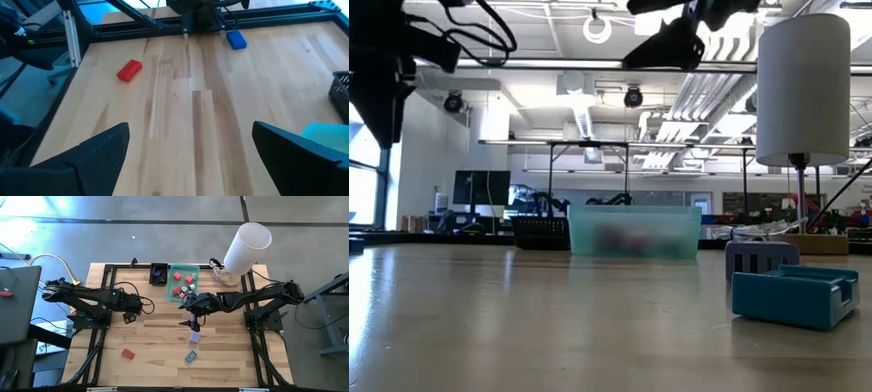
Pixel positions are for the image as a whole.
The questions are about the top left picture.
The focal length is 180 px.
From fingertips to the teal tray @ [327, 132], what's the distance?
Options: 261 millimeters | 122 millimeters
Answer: 261 millimeters
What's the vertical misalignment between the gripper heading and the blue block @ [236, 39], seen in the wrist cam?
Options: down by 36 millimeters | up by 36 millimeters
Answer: up by 36 millimeters
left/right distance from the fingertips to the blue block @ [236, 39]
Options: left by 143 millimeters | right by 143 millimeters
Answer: right by 143 millimeters
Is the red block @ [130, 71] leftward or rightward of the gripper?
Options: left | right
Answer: left
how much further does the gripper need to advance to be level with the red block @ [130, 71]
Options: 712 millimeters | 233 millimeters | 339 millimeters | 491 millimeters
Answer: 339 millimeters
